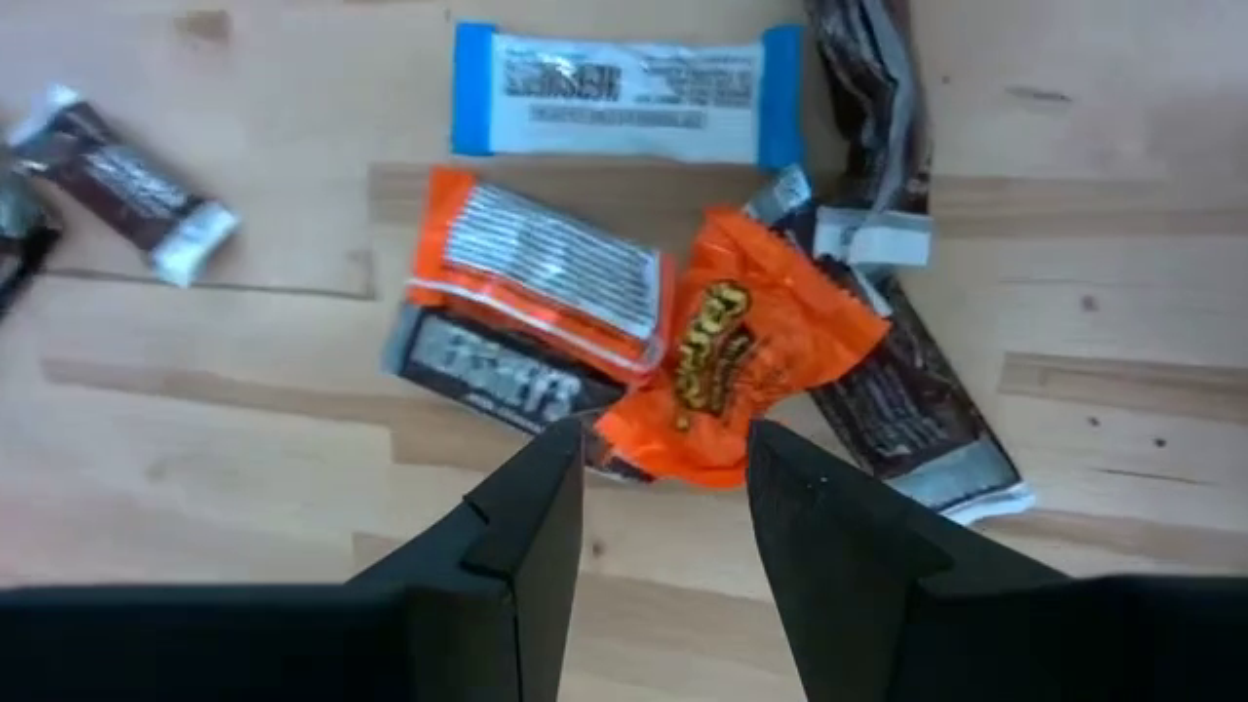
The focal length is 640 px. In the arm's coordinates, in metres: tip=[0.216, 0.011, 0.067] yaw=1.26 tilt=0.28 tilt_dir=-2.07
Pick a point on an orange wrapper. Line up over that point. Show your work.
Orange wrapper: at (732, 361)
Spot straight below the gripper: (720, 363)
Gap right in the picture ≈ 0.003 m
Gap up in the picture ≈ 0.001 m
Picture right, in the arm's axes = (cos(yaw), sin(yaw)) = (cos(1.26), sin(1.26)) = (0.306, 0.952)
Picture up, in the arm's axes = (-sin(yaw), cos(yaw)) = (-0.952, 0.306)
Move = gap right × picture right + gap up × picture up = 0.003 × (0.306, 0.952) + 0.001 × (-0.952, 0.306) = (0.000, 0.003) m
Target = tip + move = (0.216, 0.011) + (0.000, 0.003) = (0.216, 0.014) m
Length of the move = √(0.000² + 0.003²) = 0.003 m
Lined up before the move (within 0.02 m)? 0.003 < 0.02, so yes
